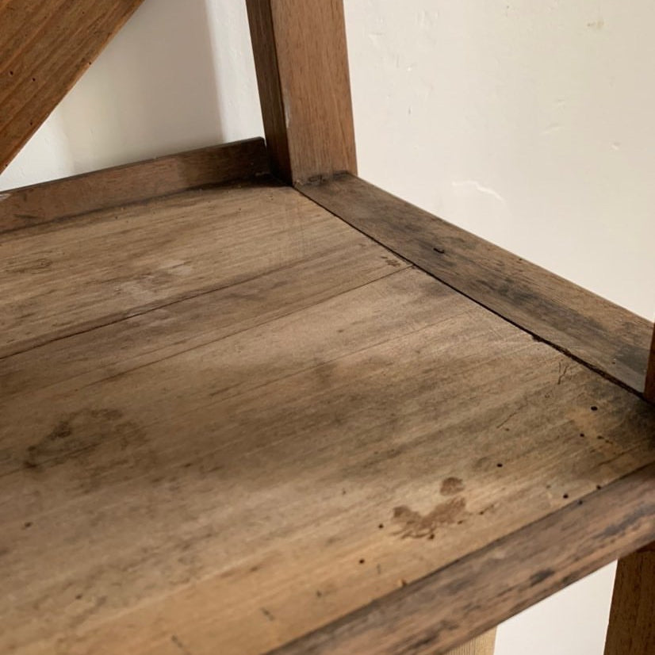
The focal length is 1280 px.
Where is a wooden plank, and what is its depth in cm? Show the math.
Position in the image: (497, 280)
Opposite edges: (307, 185), (647, 361)
Apparent size = √((647 − 307)² + (361 − 185)²) = 383 px
Actual size ≈ 24.0 cm
Depth = focal length × actual size / apparent size = 1280 × 24.0 / 383 = 80.2 cm
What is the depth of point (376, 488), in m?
0.633
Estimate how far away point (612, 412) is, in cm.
67.0
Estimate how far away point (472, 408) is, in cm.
68.2
